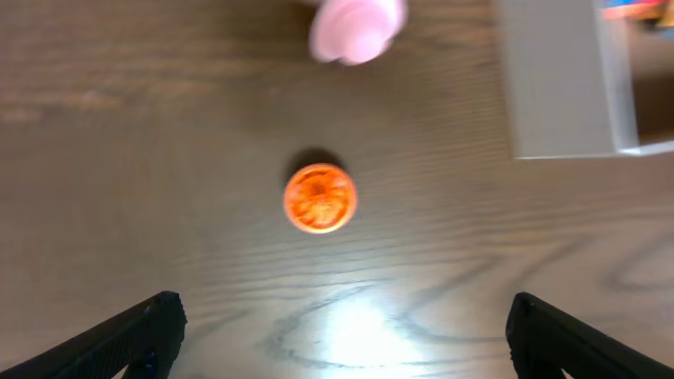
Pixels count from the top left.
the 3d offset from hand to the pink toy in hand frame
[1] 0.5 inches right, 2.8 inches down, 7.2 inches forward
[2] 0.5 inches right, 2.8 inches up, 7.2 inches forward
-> 2
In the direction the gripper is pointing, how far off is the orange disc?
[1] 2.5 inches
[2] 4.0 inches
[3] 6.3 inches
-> 3
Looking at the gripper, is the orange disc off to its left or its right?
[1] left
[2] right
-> 1
